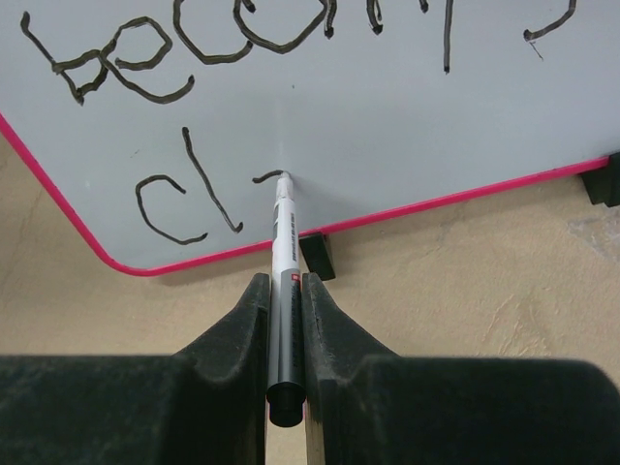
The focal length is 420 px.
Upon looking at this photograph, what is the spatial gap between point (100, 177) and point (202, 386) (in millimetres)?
188

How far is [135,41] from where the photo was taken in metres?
0.16

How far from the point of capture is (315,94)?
180 millimetres

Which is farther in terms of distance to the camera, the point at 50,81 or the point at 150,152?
the point at 150,152

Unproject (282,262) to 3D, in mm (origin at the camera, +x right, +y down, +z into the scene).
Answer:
(-10, 11, 150)

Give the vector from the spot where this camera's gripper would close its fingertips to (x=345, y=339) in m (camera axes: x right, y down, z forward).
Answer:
(0.015, 0.004, -0.062)

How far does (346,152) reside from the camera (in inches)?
7.82

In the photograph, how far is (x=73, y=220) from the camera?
0.22 metres

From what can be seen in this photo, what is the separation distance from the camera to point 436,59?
17.6 centimetres

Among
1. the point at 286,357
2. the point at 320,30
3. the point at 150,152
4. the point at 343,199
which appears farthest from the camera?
the point at 343,199

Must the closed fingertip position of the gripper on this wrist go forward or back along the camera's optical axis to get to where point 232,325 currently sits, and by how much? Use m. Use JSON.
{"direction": "back", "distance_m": 0.055}

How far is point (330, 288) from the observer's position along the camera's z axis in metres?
0.25

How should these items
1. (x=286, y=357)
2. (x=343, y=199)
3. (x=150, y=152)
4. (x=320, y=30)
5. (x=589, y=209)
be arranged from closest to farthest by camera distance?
(x=286, y=357) → (x=320, y=30) → (x=150, y=152) → (x=343, y=199) → (x=589, y=209)

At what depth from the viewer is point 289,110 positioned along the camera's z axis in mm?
184

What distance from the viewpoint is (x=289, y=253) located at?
15.5cm

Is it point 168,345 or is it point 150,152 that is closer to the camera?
point 150,152

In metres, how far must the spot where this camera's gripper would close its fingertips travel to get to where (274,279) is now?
0.01

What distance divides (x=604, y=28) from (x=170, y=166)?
195 mm

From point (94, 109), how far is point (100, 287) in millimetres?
138

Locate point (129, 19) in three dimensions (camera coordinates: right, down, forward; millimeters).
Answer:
(-69, -81, 157)

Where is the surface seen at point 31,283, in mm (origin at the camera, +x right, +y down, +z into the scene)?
(-193, 35, 280)

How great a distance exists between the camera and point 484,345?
0.748ft

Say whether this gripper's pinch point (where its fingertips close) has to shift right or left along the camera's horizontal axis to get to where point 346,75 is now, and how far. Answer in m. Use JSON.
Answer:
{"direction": "right", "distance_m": 0.023}

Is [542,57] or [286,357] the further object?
[542,57]

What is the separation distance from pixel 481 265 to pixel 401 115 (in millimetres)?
102

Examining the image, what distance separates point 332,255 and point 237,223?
0.202 feet

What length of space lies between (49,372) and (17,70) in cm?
18.1
